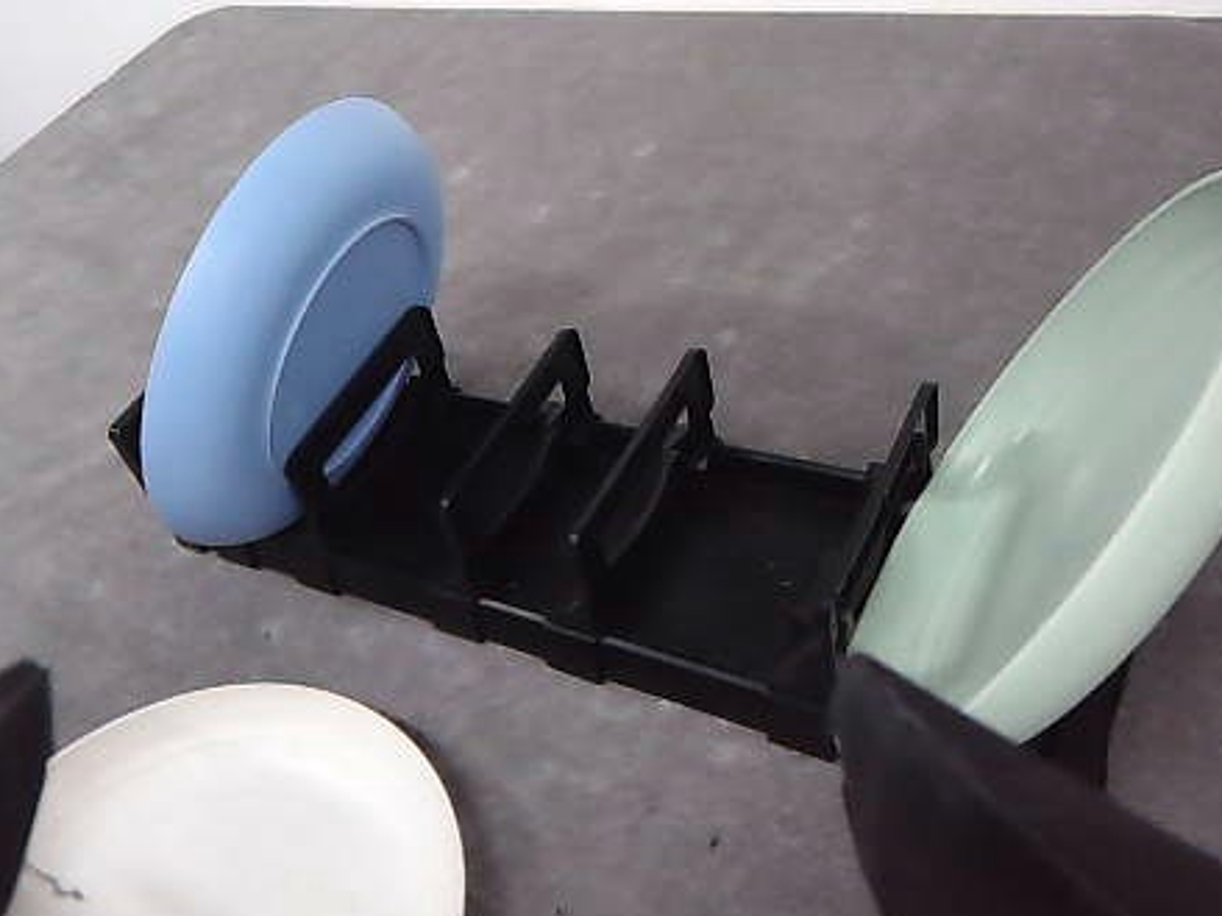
Input: How far is the blue plate at (321,246) located from the white plate at (240,895)?
A. 23.7 cm
B. 14.9 cm
Output: A. 23.7 cm
Input: Let me know the length of the blue plate at (321,246).
A. 27.3 cm
B. 18.3 cm
Output: B. 18.3 cm
